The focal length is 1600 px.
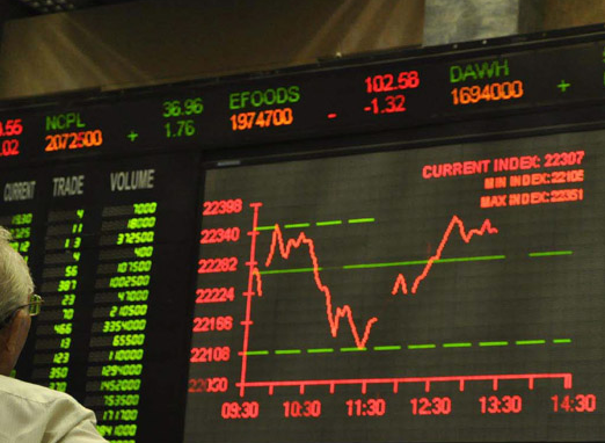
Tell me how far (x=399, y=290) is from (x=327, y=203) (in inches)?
14.6

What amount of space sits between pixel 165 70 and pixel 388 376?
2107 mm

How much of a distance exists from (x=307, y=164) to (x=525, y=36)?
712 mm

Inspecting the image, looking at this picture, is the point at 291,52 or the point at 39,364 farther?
the point at 291,52

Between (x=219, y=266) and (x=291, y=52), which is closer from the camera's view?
(x=219, y=266)

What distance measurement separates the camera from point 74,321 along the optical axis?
480 cm

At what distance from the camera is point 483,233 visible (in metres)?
4.36

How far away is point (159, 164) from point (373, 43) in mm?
1125

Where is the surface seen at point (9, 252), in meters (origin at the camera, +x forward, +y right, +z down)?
(2.30, -0.42, 0.04)

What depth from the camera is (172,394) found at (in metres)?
4.55

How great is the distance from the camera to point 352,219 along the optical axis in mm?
4536

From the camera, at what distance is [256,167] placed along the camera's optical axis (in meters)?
4.74

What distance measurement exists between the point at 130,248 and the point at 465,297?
1088mm

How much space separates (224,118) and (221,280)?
1.73ft

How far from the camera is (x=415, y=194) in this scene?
449 cm

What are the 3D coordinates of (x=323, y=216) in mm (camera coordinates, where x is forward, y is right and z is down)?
(4583, 61, -15)

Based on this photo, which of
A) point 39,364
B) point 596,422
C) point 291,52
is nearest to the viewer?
point 596,422

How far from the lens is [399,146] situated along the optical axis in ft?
15.0

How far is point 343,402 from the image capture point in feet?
14.2

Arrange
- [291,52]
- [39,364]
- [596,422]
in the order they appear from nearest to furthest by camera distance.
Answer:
[596,422]
[39,364]
[291,52]

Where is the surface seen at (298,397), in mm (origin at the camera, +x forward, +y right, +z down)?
(4386, -11, 483)

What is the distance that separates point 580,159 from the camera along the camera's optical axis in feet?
14.2

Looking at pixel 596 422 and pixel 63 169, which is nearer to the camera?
pixel 596 422
